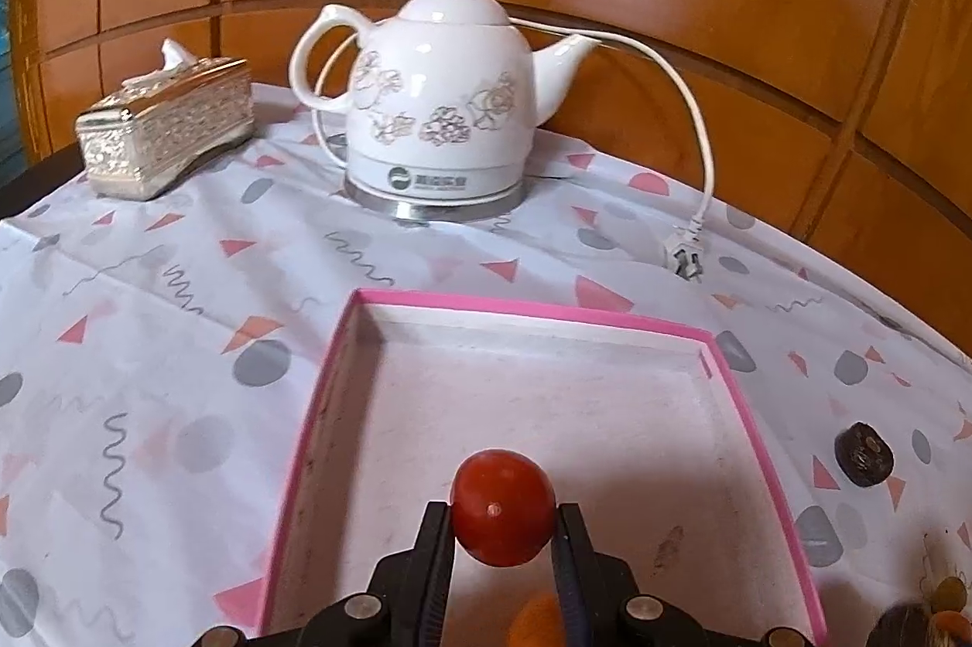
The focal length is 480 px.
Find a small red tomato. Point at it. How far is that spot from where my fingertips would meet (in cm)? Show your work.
Where the fingertips would meet: at (498, 513), depth ≈ 13.1 cm
Small red tomato: at (502, 507), depth ≈ 10.9 cm
Ahead = object depth − fingertip depth = 10.9 − 13.1 = -2.2 cm
Right of the fingertips ≈ 0.1 cm
Down from the fingertips ≈ -0.7 cm
Straight-line distance = √(ahead² + right² + down²) = √((-2.2)² + 0.1² + (-0.7)²) = 2.3 cm
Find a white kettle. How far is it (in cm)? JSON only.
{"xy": [443, 107], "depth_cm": 26.9}
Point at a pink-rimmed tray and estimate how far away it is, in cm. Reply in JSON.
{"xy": [535, 308], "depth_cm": 22.8}
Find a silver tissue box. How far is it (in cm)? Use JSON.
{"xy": [168, 127], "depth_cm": 29.8}
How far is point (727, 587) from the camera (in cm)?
16.8
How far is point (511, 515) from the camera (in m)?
0.11
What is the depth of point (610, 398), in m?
0.23
